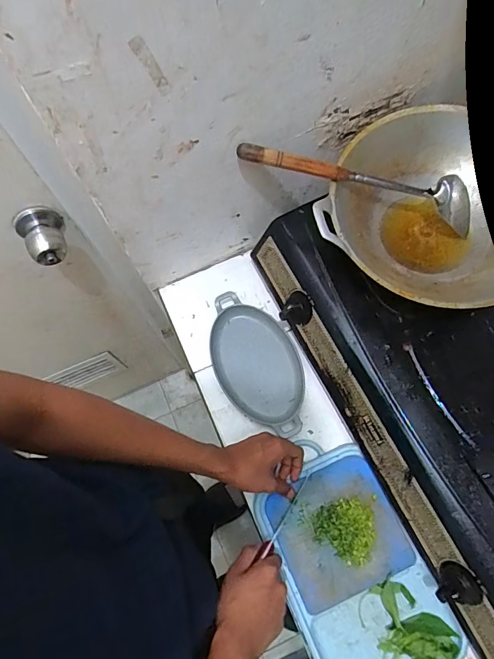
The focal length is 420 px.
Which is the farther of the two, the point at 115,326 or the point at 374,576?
the point at 115,326

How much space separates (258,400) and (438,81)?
539mm

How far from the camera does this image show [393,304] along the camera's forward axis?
23.51 inches

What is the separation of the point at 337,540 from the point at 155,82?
60.4 centimetres

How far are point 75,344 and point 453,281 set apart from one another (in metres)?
0.831

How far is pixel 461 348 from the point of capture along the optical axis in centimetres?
57.1

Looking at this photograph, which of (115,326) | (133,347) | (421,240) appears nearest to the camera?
(421,240)

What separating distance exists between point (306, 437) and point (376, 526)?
0.516 feet

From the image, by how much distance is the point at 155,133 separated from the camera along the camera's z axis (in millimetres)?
460

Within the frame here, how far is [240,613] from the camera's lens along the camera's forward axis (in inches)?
18.48

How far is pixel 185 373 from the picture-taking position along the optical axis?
1.500 meters

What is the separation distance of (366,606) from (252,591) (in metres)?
0.198

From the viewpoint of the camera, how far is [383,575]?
0.576m

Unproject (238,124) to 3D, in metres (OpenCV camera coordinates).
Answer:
(-0.010, -0.246, 0.498)

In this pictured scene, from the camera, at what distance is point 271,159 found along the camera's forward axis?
0.530 metres

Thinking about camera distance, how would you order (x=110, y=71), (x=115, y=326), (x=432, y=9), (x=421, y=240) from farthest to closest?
(x=115, y=326) → (x=421, y=240) → (x=432, y=9) → (x=110, y=71)

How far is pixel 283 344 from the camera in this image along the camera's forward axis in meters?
0.709

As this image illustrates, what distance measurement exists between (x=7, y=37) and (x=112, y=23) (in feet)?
0.267

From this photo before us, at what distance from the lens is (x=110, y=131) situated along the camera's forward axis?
43.2 cm

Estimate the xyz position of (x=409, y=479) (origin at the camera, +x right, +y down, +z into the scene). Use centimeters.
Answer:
(21.8, 20.0, 55.6)

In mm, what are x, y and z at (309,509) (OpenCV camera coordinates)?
(91, 262, 605)

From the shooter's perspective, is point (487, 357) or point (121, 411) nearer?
point (121, 411)

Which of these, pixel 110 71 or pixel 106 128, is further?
pixel 106 128
